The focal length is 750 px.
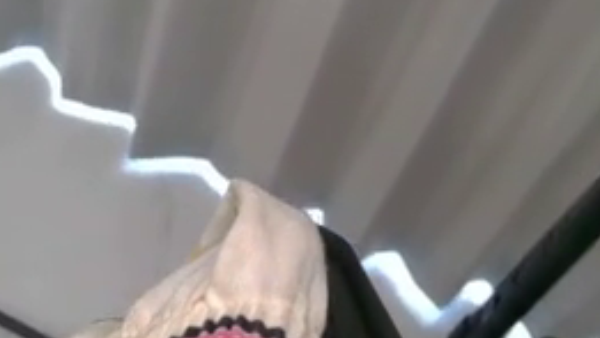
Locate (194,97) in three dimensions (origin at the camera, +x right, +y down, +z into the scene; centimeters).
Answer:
(-18.3, -12.0, 129.0)

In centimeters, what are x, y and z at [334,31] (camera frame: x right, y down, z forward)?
(4.7, -19.8, 113.1)

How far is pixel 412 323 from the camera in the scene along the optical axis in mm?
1303

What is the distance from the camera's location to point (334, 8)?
3.645ft

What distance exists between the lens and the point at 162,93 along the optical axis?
1.284m

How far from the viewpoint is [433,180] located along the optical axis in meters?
1.226

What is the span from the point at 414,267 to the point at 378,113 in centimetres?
30.1

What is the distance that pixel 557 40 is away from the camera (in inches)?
41.40

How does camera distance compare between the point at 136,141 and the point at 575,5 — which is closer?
the point at 575,5

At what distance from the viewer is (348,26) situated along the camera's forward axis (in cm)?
112.6

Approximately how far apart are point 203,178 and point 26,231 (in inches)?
13.26

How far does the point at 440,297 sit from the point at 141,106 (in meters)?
0.624

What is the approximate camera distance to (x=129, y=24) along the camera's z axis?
4.128 feet

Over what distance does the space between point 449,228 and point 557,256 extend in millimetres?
683

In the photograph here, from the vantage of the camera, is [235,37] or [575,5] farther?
[235,37]

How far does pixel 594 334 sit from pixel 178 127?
31.65 inches

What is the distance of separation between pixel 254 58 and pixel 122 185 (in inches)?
12.59

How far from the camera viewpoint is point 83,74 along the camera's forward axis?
132.8 centimetres

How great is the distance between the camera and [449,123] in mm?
1156

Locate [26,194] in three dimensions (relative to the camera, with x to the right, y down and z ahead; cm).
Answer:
(-46.1, 4.1, 122.3)
